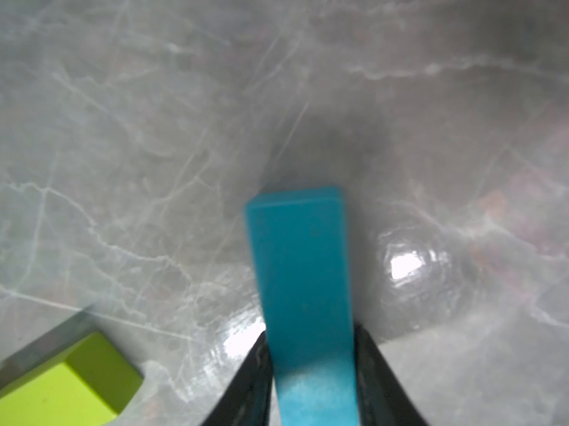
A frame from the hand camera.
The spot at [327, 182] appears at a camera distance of 8 cm.
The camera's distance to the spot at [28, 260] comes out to 10 cm.
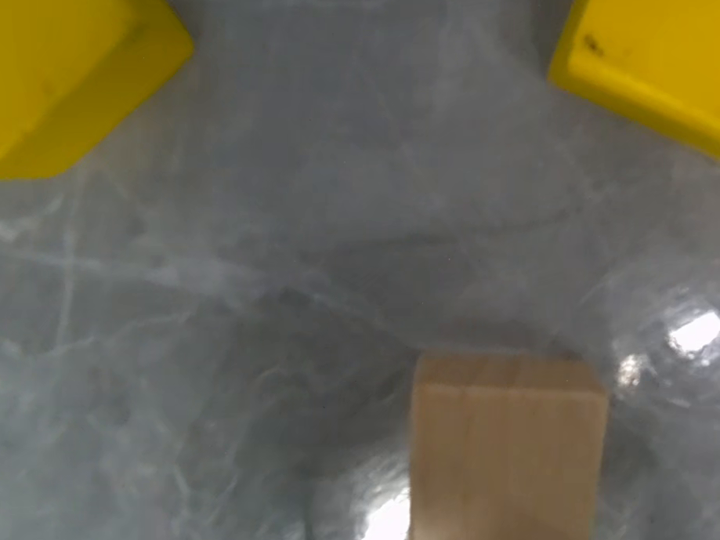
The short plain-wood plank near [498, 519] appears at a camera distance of 8 cm.
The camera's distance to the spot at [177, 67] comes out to 9 cm.
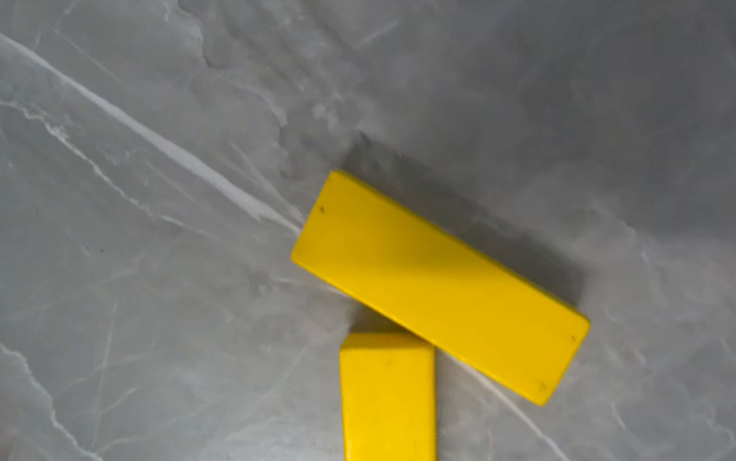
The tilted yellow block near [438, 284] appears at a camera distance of 15 cm.
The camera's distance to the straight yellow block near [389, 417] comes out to 15 cm.
